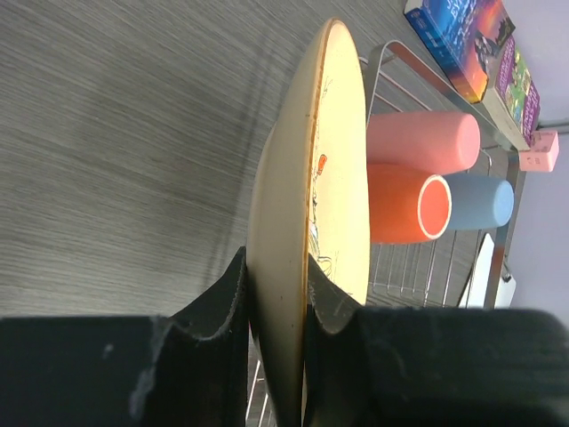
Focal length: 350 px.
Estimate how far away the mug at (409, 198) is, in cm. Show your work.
Physical size ≈ 6.7 cm
Opposite edges: (409, 167), (409, 243)
Size in pixels = 243 − 167 = 76 px
Distance = focal length × physical size / size in pixels = 350 × 6.7 / 76 = 30.9 cm
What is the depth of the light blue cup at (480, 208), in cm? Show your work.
Physical size ≈ 6.1 cm
Opposite edges: (479, 175), (481, 228)
Size in pixels = √((481 − 479)² + (228 − 175)²) = 53 px
Distance = focal length × physical size / size in pixels = 350 × 6.1 / 53 = 40.3 cm
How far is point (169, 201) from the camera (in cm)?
29.2
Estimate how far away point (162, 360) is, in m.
0.041
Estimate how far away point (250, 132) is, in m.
0.334
